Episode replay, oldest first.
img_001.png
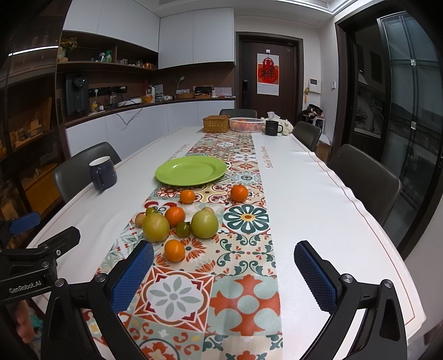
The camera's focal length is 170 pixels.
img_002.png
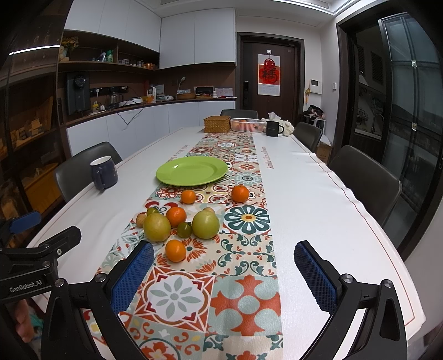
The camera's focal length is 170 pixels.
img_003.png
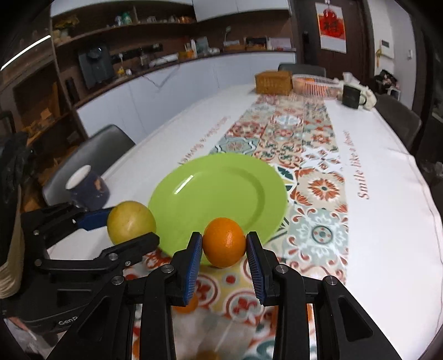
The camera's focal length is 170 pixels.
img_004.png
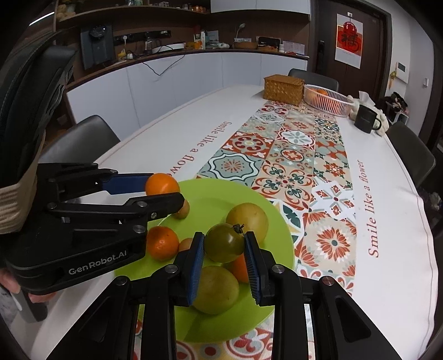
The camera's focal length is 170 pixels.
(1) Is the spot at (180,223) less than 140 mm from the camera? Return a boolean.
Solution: False
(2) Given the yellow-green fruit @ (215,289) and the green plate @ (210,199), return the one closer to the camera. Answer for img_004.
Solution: The yellow-green fruit.
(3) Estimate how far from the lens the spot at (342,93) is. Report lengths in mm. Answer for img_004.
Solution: 1418 mm.
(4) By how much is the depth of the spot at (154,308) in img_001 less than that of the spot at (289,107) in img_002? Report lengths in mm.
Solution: 2061 mm.
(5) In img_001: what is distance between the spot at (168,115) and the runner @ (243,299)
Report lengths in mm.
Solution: 2276 mm.
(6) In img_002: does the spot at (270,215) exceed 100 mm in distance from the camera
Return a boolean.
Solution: True
